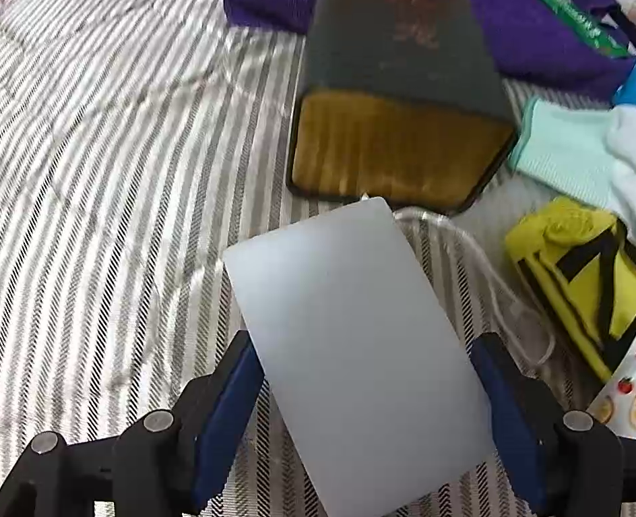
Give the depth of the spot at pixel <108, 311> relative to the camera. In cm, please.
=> approximately 14.4 cm
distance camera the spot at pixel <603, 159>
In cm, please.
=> approximately 18.4 cm
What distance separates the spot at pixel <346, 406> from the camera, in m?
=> approximately 0.098 m
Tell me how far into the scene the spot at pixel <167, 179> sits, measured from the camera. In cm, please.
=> approximately 17.2 cm
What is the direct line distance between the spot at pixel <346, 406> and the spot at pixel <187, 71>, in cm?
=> approximately 19.2 cm
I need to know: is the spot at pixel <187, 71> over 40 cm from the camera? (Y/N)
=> N
